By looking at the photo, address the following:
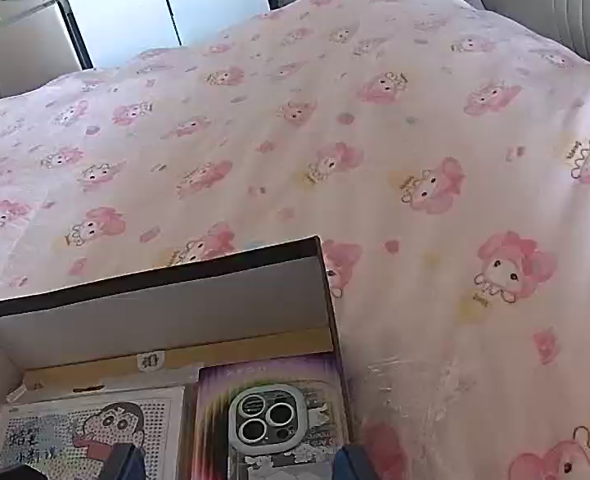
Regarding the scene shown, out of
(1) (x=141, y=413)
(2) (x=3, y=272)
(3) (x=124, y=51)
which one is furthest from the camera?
(3) (x=124, y=51)

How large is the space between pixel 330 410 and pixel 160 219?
37.6 centimetres

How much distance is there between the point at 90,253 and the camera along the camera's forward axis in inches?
22.32

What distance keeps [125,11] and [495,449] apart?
79.60 inches

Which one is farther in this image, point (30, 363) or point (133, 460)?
point (30, 363)

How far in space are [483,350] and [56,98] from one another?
1114 millimetres

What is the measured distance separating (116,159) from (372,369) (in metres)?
0.592

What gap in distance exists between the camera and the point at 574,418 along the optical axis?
0.271 meters

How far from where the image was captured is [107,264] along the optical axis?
0.545 metres

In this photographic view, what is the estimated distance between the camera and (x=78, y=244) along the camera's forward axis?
23.22 inches

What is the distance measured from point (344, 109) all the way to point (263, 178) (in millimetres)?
184

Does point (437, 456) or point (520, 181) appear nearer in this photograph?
point (437, 456)

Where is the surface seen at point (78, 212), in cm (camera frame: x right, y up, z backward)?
(-29.8, 4.5, -65.6)

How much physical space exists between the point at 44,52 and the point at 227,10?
809 mm

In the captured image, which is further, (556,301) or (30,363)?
(30,363)

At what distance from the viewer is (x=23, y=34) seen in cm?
183.9

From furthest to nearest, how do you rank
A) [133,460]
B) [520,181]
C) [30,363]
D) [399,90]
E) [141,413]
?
1. [399,90]
2. [520,181]
3. [30,363]
4. [141,413]
5. [133,460]

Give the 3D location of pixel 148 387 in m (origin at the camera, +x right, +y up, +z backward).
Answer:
(-0.107, -0.107, -0.348)

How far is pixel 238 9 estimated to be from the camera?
6.112ft

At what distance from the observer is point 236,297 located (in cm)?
37.2

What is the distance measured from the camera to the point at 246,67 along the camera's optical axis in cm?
102.3

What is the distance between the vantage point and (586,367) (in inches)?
11.51

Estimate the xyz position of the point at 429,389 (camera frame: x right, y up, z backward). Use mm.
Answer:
(96, -102, -335)
